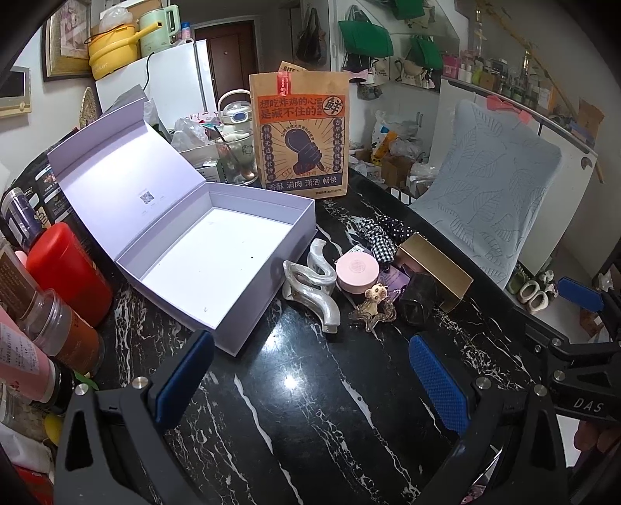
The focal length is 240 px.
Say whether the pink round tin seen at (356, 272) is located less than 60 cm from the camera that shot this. Yes
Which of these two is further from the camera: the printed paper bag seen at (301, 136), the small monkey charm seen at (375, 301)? printed paper bag
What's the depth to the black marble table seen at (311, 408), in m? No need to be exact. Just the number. 0.20
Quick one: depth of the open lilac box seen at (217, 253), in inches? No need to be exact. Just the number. 13
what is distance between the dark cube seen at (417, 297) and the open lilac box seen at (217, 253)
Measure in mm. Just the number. 281
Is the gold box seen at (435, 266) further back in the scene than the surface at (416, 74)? No
